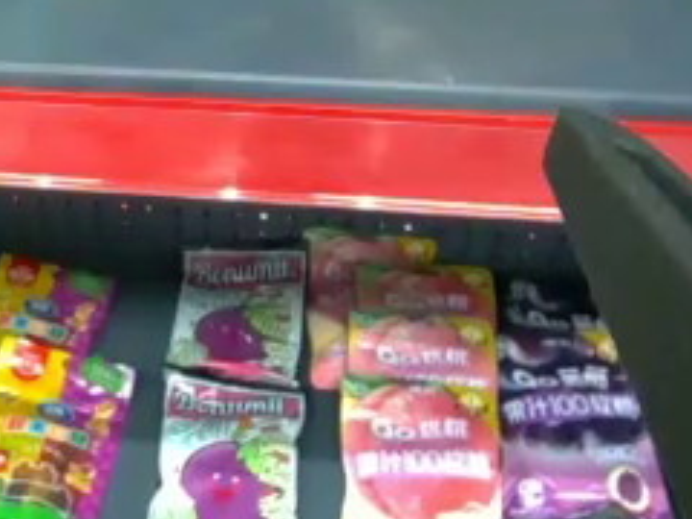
What's the 3D distance the spot at (284, 402) to the red edge strip @ (154, 171) in cm? Roughly is fine. Return JSON.
Answer:
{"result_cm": 40}
What is the distance between the camera and the spot at (382, 85) in cm? Roughly is fine. Return JSON.
Answer:
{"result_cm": 36}
Give me the range from the camera to the red edge strip @ (154, 171). I need it in cm. Roughly is fine. Return JSON.
Answer:
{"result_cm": 36}
Camera distance of the spot at (396, 335) in cm? Roughly is fine. Return JSON.
Answer:
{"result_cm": 79}
